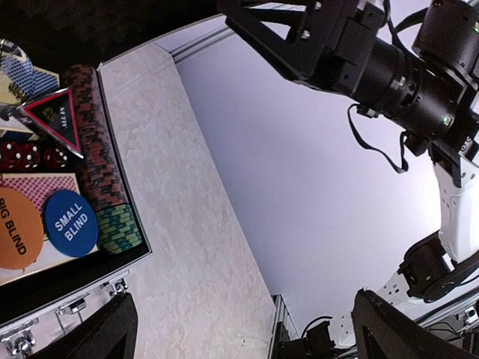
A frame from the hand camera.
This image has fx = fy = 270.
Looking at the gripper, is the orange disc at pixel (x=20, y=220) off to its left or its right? Left.
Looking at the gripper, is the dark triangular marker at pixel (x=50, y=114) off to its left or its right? Left.
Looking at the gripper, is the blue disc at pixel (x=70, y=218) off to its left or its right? Left.
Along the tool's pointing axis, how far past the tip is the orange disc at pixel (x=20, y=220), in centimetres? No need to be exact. 3 cm.
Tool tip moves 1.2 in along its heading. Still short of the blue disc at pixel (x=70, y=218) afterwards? Yes.
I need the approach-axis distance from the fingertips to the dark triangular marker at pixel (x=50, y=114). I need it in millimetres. 102 mm.
